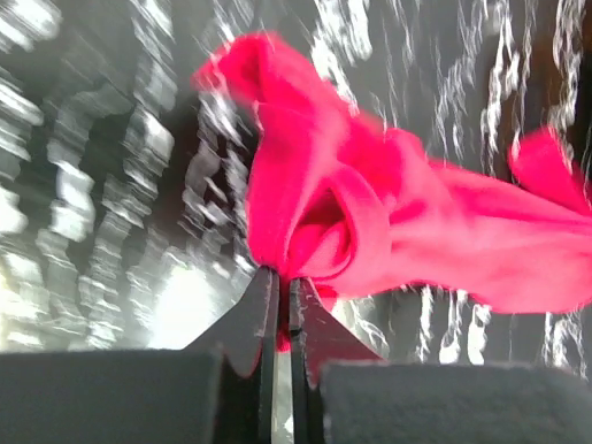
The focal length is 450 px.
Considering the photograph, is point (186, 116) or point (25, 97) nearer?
point (25, 97)

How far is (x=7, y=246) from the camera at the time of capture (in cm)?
31.4

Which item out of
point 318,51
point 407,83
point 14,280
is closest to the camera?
point 14,280

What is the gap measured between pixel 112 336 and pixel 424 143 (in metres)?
0.350

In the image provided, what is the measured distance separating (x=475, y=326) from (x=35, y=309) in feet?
1.398

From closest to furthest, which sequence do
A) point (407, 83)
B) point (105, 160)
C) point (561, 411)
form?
point (561, 411) → point (105, 160) → point (407, 83)

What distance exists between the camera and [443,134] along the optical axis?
0.483m

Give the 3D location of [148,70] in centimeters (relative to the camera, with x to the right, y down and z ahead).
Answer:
(-11.8, -12.2, 35.8)

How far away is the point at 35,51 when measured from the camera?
325mm

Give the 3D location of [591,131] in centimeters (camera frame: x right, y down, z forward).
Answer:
(38.9, -11.9, 58.8)

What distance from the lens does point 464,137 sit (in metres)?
0.495

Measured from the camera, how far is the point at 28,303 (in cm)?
31.7

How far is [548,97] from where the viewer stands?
0.556 m

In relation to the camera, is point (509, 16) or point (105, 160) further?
point (509, 16)

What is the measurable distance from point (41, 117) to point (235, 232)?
0.170 metres

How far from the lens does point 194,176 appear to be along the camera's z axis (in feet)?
1.215

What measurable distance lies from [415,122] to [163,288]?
0.300 m

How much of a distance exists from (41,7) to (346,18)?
0.265 m

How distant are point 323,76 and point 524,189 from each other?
281 mm

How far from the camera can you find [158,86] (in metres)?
0.361

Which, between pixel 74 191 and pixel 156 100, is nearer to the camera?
pixel 74 191

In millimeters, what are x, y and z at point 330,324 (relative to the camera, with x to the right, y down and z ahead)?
(7, 22, 96)

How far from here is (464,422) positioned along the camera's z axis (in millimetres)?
31
